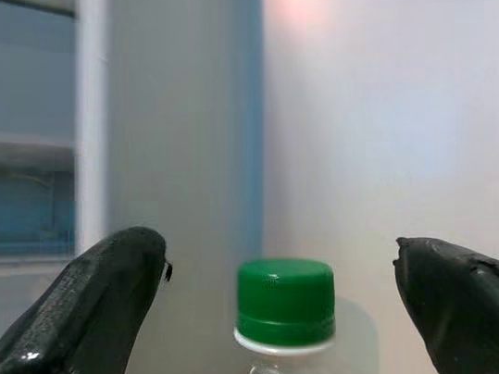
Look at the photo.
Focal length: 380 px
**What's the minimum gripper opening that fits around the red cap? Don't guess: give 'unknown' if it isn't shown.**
unknown

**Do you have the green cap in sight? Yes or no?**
Yes

